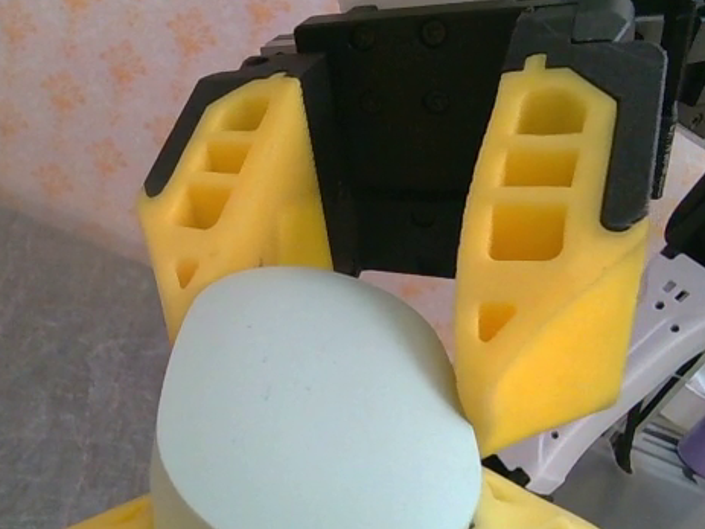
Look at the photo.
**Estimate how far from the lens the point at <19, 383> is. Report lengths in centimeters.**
About 52.2 cm.

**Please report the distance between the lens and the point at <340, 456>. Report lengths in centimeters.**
Somewhere near 6.6 cm.

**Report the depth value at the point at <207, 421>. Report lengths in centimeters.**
That's 6.7 cm.

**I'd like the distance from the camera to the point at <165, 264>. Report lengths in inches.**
Approximately 4.1 in.

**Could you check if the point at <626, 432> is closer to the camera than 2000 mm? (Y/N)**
Y

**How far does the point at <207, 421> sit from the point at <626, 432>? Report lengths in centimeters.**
Best guess: 80.1 cm.

